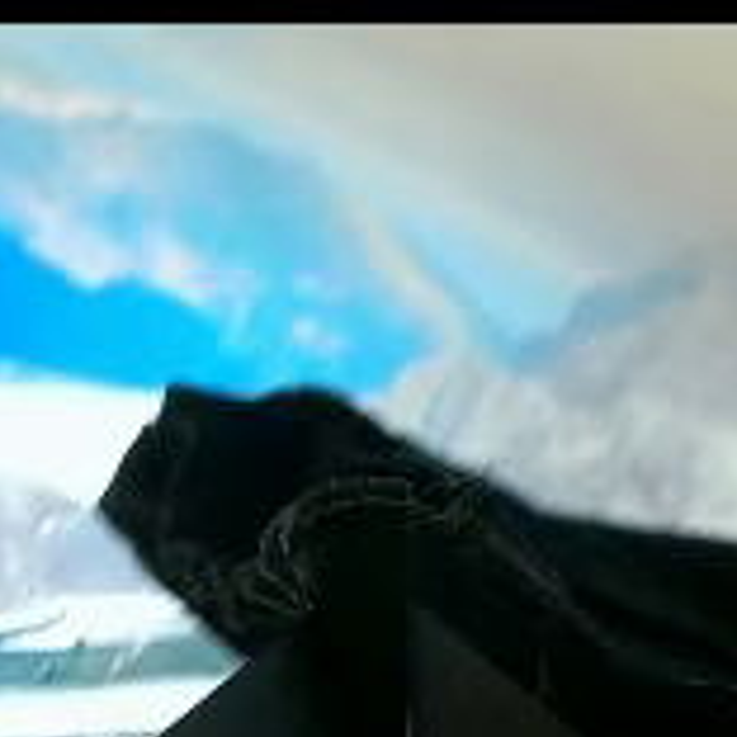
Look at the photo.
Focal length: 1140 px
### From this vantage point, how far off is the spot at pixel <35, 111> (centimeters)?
It's about 46.0 cm away.

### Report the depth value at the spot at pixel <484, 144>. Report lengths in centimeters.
Depth: 49.8 cm.

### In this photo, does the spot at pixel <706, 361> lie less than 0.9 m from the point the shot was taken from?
yes

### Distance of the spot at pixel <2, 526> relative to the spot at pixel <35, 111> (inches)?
Roughly 6.9 in.

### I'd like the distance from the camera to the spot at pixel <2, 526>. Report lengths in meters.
The camera is 0.384 m from the spot at pixel <2, 526>.

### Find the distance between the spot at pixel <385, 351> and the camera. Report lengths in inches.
Close to 17.4 in.

